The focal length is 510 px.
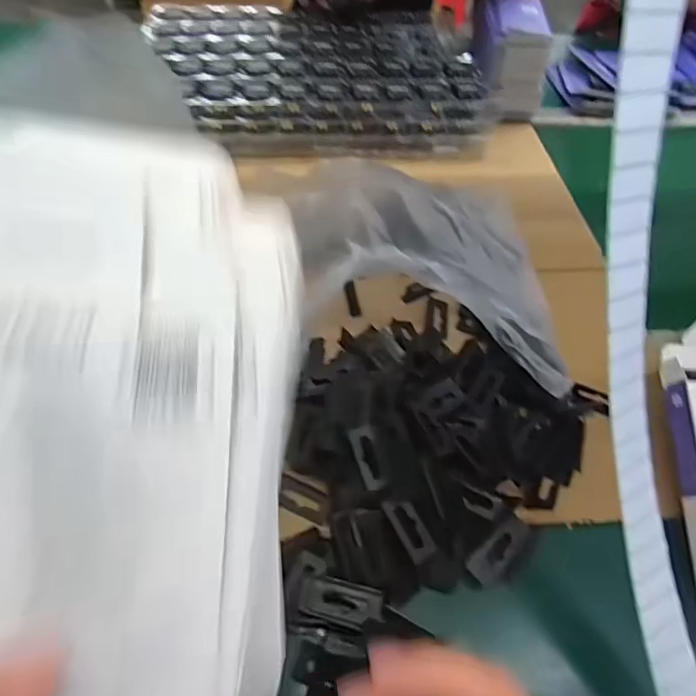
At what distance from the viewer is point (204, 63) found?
0.668 meters

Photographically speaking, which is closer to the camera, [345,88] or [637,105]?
[637,105]

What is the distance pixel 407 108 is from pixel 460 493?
1.619ft

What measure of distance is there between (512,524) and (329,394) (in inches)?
6.62

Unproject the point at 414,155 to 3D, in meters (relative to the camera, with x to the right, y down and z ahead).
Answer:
(0.093, -0.269, 0.684)

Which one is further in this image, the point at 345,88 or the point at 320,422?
the point at 345,88

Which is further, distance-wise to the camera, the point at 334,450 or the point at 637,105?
the point at 334,450

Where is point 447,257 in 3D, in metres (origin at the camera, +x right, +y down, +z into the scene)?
(0.080, -0.074, 0.404)

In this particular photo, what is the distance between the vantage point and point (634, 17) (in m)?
0.215

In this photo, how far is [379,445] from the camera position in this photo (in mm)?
396

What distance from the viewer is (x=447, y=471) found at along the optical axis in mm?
392

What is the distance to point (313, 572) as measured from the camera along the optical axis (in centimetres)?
37.4

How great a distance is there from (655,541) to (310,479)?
9.10 inches

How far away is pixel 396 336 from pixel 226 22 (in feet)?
2.055

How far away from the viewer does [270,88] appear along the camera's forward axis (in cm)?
62.8

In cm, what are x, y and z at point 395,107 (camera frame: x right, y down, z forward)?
(6.3, -31.7, 64.1)

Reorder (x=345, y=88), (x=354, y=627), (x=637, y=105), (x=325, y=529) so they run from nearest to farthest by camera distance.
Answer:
1. (x=637, y=105)
2. (x=354, y=627)
3. (x=325, y=529)
4. (x=345, y=88)

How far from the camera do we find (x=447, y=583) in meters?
0.381

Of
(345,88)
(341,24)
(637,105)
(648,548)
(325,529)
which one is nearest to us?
(637,105)

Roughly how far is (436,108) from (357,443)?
478 mm

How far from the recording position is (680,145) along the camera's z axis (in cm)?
84.1

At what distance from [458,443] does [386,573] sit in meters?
0.109

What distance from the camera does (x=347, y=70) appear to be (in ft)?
2.195
